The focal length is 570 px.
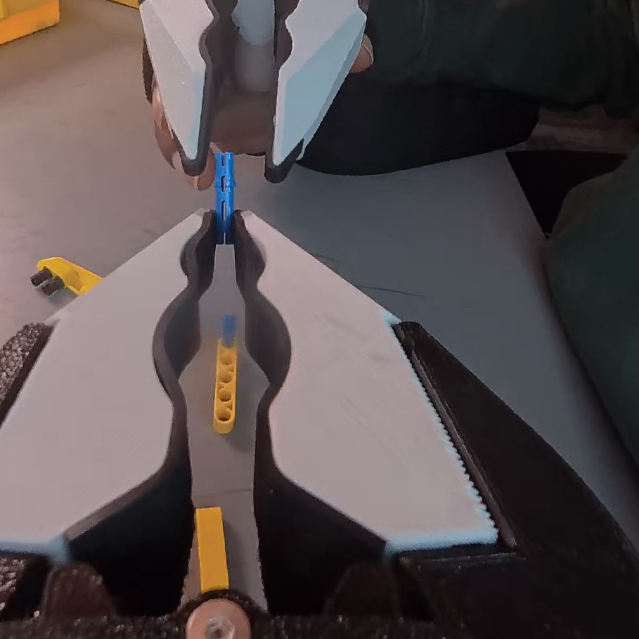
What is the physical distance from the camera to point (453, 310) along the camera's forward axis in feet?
0.89

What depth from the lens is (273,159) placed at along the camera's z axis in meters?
0.15

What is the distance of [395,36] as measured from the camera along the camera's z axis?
300 mm

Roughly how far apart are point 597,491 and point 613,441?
2.6cm

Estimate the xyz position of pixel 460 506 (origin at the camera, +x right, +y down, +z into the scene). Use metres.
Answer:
(0.016, 0.022, 0.073)

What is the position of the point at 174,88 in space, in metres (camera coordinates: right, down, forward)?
(-0.042, -0.065, 0.151)

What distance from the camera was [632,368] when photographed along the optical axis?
9.30 inches

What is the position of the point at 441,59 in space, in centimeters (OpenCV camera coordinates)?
(6.5, -14.8, 32.2)

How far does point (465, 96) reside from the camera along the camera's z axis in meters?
0.36

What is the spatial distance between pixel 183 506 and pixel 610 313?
22.2 centimetres

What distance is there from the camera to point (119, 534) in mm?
66

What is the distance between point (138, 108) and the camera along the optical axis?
1.081ft

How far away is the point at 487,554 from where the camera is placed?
70 millimetres

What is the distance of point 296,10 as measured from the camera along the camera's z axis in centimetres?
16.6
